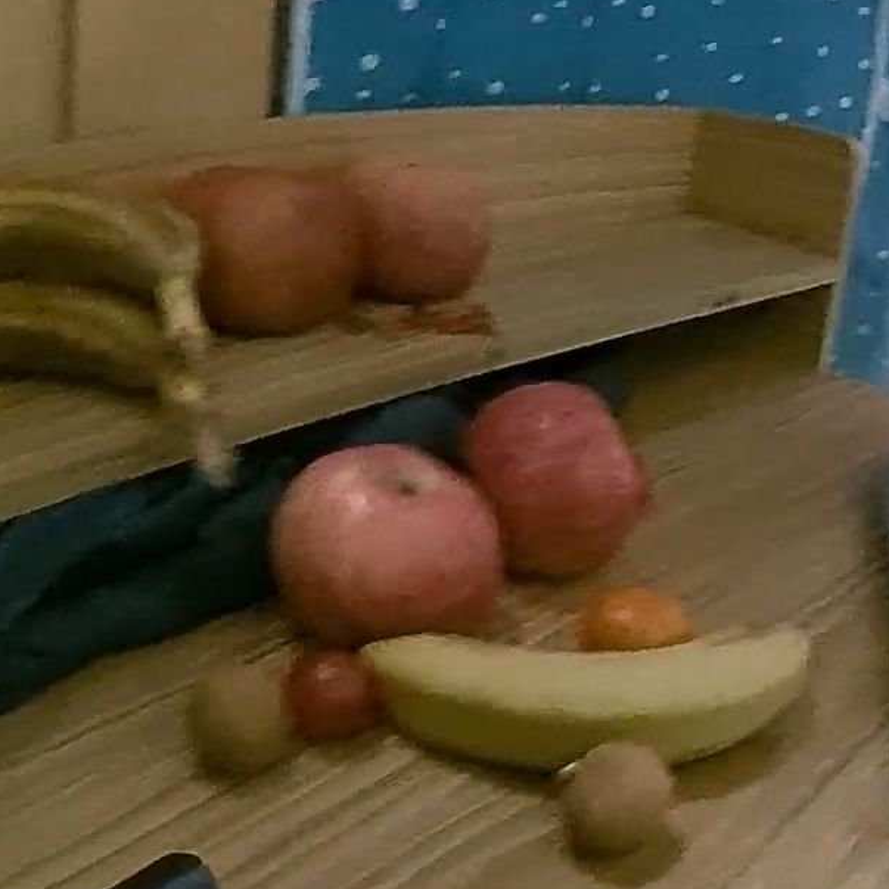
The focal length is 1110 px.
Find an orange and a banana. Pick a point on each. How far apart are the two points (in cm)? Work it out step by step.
Orange: at (624, 616), depth ≈ 32.0 cm
Banana: at (501, 703), depth ≈ 27.7 cm
Gap in the image plane ≈ 3.9 cm
Depth gap = 32.0 − 27.7 = 4.3 cm
Total distance = √(gap in the image plane² + depth gap²) = √(3.9² + 4.3²) = 5.8 cm
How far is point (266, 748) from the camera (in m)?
0.271
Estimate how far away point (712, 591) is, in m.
0.386
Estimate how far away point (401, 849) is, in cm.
25.9
